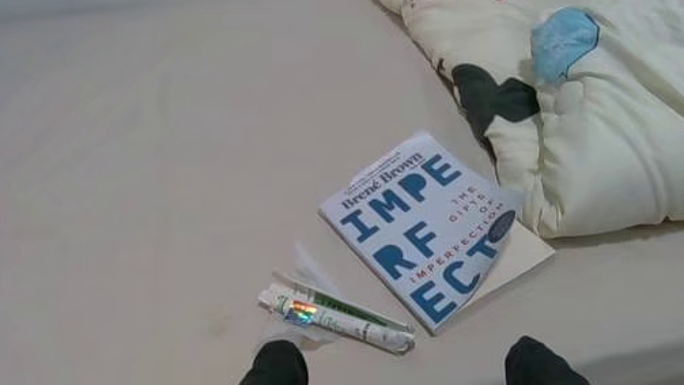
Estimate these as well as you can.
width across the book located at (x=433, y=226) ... 14.2 cm
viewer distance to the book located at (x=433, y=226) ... 51.8 cm
